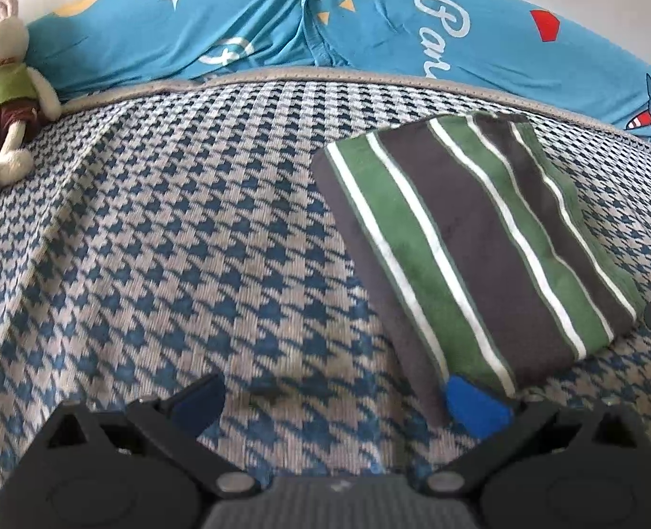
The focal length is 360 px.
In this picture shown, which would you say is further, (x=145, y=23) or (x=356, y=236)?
(x=145, y=23)

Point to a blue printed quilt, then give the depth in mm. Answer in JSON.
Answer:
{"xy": [380, 28], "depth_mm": 386}

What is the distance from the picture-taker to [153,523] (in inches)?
1.66

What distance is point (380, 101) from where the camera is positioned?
0.363m

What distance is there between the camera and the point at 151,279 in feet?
0.659

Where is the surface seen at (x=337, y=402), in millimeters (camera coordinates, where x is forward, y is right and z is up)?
(151, 5, -62)

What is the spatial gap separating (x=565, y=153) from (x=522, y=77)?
0.540ft

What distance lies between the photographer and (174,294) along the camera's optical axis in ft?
0.635

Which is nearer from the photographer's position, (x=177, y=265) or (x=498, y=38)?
(x=177, y=265)

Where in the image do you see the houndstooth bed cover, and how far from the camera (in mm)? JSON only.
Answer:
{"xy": [166, 261], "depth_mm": 210}

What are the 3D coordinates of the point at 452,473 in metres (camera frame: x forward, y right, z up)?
(0.057, 0.024, -0.040)

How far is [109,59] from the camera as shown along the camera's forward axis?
38.5cm

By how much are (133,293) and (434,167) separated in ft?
0.655

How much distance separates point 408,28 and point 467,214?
348mm

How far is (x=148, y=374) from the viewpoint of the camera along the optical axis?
16.0 centimetres

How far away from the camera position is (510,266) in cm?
16.8

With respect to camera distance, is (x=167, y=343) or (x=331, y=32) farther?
(x=331, y=32)

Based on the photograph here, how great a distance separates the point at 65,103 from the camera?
381 mm

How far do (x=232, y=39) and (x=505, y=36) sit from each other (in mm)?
370

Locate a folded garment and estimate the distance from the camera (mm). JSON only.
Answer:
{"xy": [471, 252], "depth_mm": 175}
